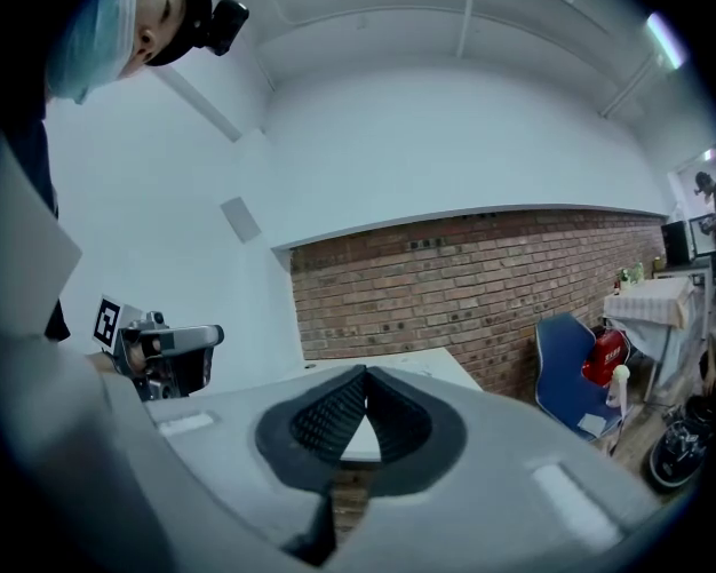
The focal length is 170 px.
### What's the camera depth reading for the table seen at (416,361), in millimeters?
Looking through the camera, the table seen at (416,361) is about 750 millimetres away.

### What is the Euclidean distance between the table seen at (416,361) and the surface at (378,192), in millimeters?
The actual distance between the table seen at (416,361) and the surface at (378,192) is close to 841 millimetres.

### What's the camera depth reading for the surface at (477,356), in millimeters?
Seen from the camera, the surface at (477,356) lies at a depth of 810 millimetres.

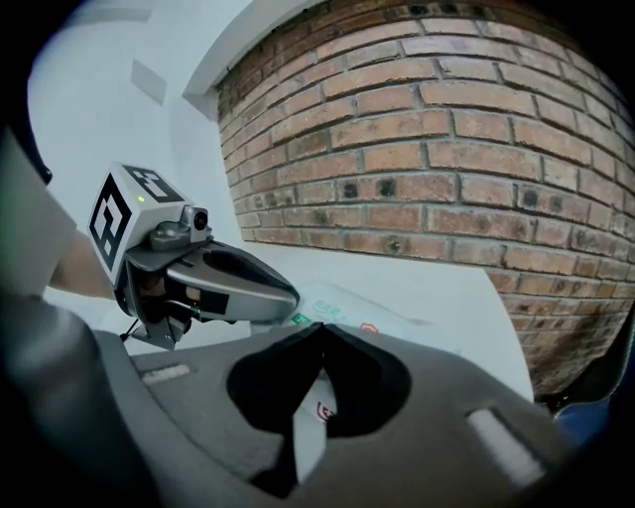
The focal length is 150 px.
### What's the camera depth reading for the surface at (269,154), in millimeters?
Looking through the camera, the surface at (269,154) is about 382 millimetres away.

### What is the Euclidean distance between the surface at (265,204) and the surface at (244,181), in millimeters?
The actual distance between the surface at (265,204) and the surface at (244,181) is close to 136 millimetres.

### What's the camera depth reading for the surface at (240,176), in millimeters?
Seen from the camera, the surface at (240,176) lies at a depth of 484 millimetres.

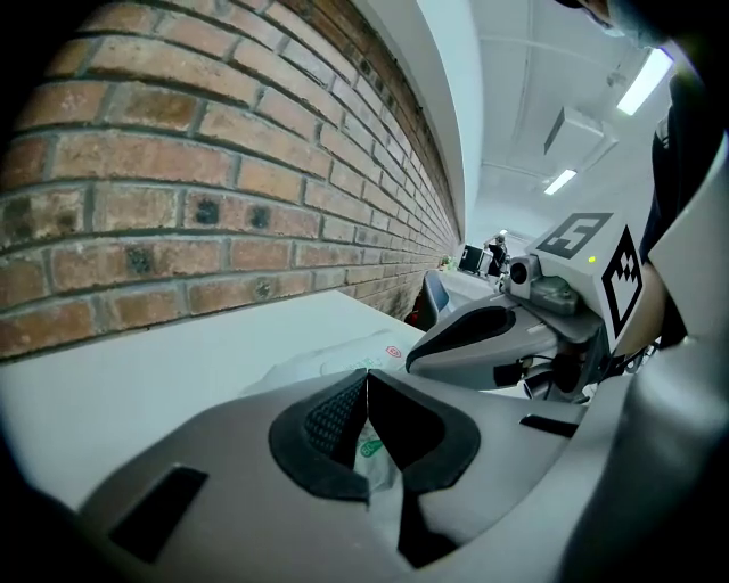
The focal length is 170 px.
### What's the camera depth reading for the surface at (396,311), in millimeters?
Looking through the camera, the surface at (396,311) is about 1058 millimetres away.

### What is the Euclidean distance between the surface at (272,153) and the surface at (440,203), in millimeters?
The actual distance between the surface at (272,153) and the surface at (440,203) is close to 1235 millimetres.

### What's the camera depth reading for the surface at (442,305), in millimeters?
Seen from the camera, the surface at (442,305) lies at a depth of 1017 millimetres.

